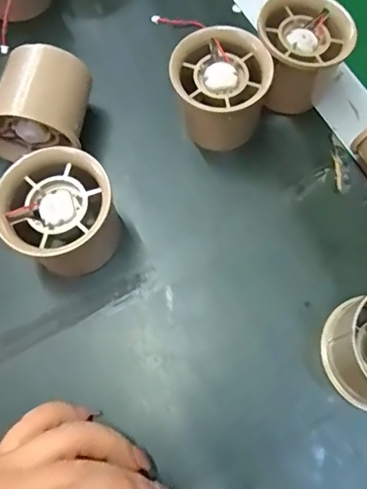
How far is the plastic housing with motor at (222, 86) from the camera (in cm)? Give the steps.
Edges: (219, 25), (219, 152)
Actual size ≈ 7.4 cm
Apparent size = 152 - 25 = 127 px
Focal length ≈ 500 px
Distance = focal length × actual size / apparent size = 500 × 7.4 / 127 = 29.1 cm
